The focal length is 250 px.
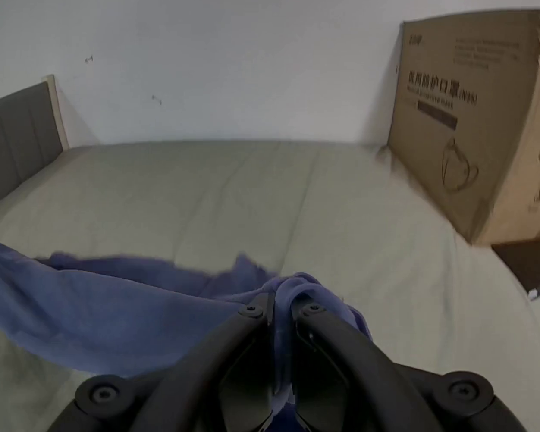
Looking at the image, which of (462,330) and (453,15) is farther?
(453,15)

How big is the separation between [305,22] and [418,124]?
51.0cm

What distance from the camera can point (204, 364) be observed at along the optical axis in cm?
6.1

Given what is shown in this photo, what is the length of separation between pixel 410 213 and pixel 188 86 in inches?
33.27

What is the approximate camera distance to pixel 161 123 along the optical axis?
34.96 inches

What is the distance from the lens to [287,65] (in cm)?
74.1

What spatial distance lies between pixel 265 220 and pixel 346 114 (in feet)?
1.972

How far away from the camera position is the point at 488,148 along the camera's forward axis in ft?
1.129

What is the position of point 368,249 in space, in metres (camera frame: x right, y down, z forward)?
(0.178, 0.063, 0.419)

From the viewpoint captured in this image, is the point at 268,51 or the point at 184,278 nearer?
the point at 184,278

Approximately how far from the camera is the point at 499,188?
32.5cm

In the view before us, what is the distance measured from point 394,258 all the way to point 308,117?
25.20 inches

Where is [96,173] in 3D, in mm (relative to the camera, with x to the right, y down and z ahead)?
(-578, -123, 677)

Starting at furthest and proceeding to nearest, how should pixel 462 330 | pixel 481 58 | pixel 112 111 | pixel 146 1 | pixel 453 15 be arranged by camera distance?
pixel 112 111
pixel 146 1
pixel 453 15
pixel 481 58
pixel 462 330

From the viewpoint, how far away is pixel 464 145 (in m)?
0.421

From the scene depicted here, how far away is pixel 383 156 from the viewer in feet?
2.548

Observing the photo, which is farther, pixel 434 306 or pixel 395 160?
pixel 395 160

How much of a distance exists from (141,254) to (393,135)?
896 millimetres

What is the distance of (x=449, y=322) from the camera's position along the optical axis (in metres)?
0.280

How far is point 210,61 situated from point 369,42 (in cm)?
57.6

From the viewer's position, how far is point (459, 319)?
11.03 inches

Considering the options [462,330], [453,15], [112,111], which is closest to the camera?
[462,330]

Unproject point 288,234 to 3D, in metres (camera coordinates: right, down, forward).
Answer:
(0.034, 0.034, 0.455)
